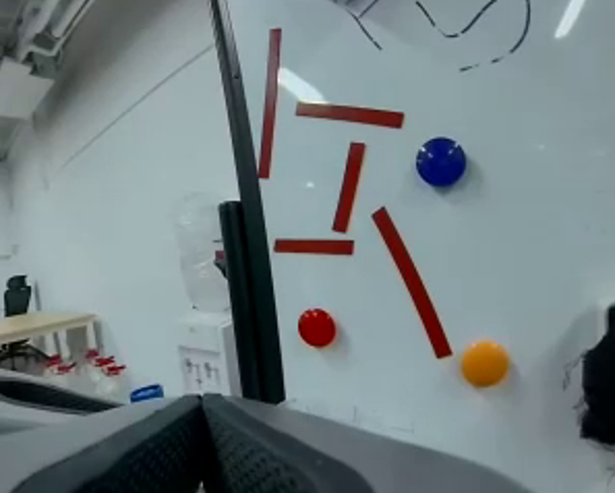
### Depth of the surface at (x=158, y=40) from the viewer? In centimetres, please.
Somewhere near 152.8 centimetres.

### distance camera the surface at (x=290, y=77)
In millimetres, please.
237 millimetres, roughly.

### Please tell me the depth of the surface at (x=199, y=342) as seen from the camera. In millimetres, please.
Looks like 1154 millimetres.

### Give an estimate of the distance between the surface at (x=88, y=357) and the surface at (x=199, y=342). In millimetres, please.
Just about 1443 millimetres.

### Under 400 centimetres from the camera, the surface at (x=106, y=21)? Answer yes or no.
Yes.

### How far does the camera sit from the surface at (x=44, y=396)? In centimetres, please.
Around 11.4 centimetres.

